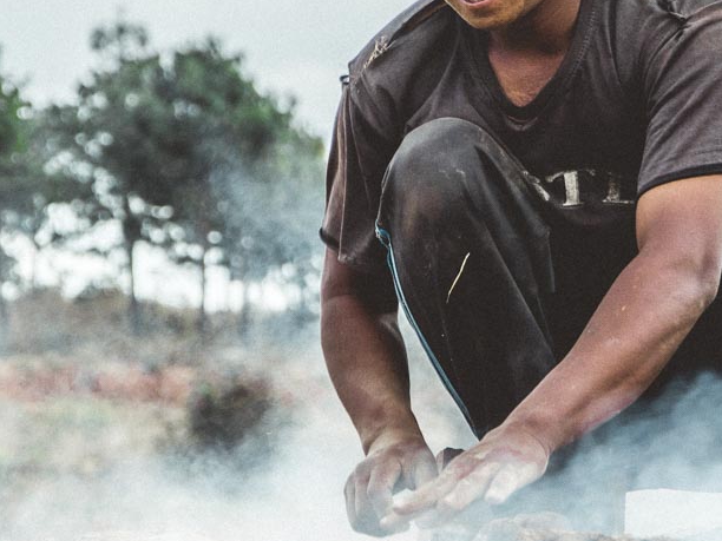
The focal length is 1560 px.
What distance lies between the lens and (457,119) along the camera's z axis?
3259 millimetres

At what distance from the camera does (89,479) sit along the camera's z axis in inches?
716

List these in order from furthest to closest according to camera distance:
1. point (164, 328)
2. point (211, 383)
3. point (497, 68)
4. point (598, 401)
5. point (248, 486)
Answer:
point (164, 328)
point (211, 383)
point (248, 486)
point (497, 68)
point (598, 401)

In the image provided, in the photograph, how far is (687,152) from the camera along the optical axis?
2.89 m

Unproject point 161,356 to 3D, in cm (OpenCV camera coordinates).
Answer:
(-358, 155, 2861)

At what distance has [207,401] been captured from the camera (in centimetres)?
1985

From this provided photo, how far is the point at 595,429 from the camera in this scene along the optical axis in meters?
3.34

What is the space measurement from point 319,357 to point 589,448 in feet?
75.6

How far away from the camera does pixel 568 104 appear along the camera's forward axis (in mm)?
3215

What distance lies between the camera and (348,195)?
353 centimetres

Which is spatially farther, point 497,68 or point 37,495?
point 37,495

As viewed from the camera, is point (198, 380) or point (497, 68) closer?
point (497, 68)

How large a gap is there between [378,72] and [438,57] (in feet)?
0.45

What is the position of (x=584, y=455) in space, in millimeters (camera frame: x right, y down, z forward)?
(484, 401, 3352)

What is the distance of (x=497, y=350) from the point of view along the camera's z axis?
330 centimetres

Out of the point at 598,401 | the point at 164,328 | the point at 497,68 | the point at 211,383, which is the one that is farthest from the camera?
the point at 164,328

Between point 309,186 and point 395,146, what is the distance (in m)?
26.6

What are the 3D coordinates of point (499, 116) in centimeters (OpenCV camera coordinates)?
(29, -33, 331)

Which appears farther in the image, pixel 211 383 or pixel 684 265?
pixel 211 383

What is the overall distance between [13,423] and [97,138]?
28.5 feet

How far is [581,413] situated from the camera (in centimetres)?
276

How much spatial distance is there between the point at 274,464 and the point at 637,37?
15.9 metres

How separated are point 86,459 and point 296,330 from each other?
10472 mm
